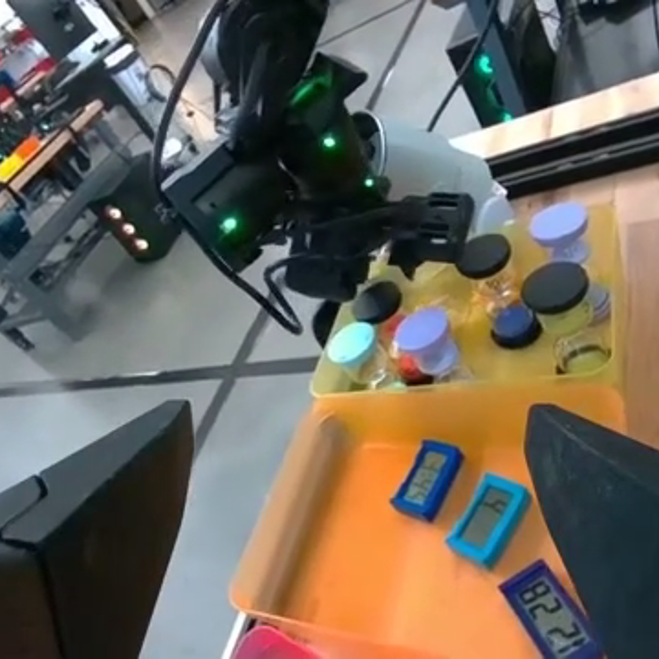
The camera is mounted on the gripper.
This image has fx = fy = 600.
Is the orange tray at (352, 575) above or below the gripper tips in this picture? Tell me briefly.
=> The orange tray at (352, 575) appears below the gripper tips in the picture.
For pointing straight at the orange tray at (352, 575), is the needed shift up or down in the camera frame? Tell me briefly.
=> The gripper should go down.
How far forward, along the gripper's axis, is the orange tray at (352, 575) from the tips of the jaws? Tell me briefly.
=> Looks like 27.2cm.
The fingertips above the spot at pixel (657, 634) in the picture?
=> Yes.
